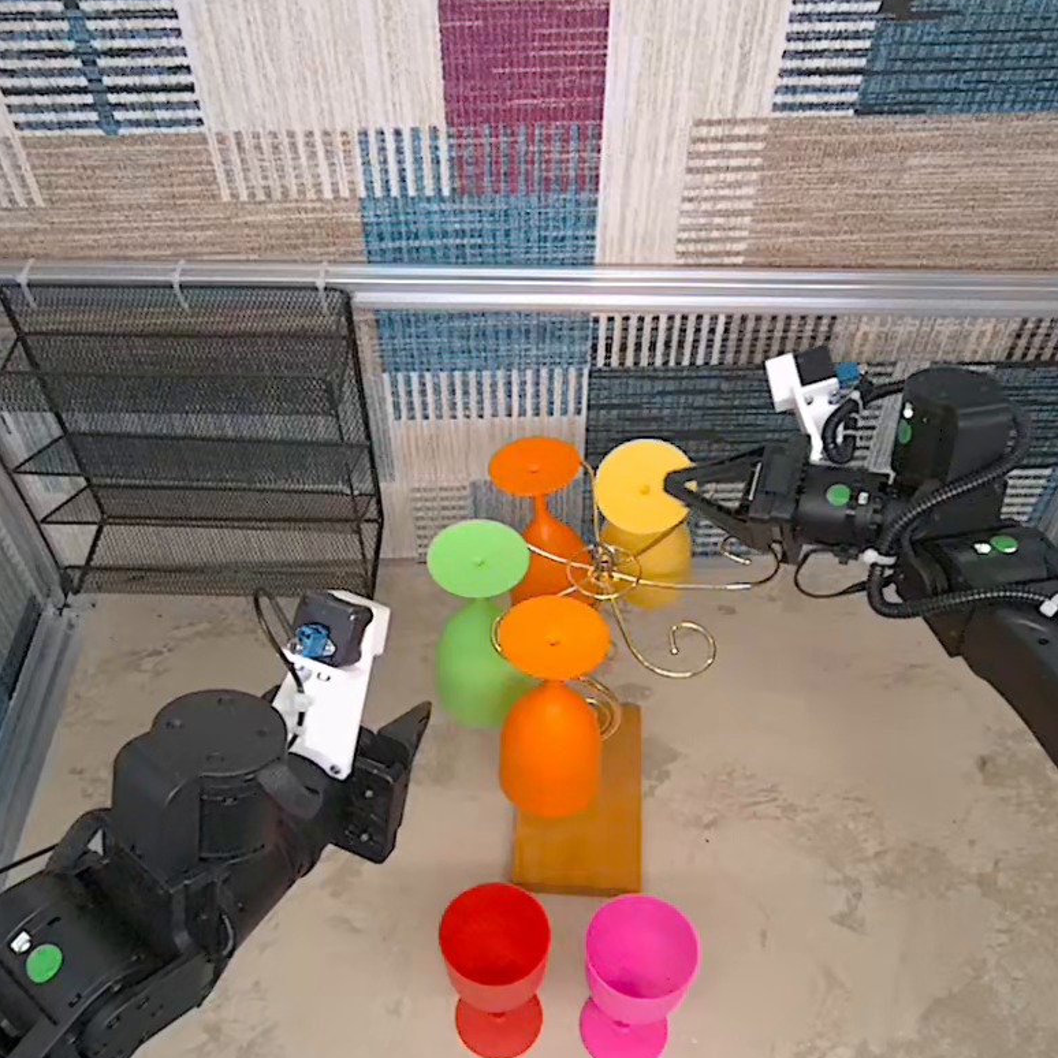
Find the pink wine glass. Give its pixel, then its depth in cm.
(644, 953), 81.3 cm
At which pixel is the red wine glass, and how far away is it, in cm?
(491, 932), 77.7 cm
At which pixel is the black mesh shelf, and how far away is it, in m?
(167, 418), 1.108 m
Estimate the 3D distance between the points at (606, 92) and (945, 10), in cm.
26.8
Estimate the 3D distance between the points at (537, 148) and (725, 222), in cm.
18.8
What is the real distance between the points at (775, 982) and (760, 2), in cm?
80.2
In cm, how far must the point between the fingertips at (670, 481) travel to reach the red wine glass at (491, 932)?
36.3
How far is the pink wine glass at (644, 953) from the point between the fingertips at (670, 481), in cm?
36.5
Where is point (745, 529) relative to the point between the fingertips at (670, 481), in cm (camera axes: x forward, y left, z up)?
-4.6, -4.6, -4.2
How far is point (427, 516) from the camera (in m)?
1.226
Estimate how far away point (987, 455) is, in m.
0.637
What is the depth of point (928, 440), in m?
0.648
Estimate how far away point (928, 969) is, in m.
0.918
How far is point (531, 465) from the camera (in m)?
0.845
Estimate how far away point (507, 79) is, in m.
0.846
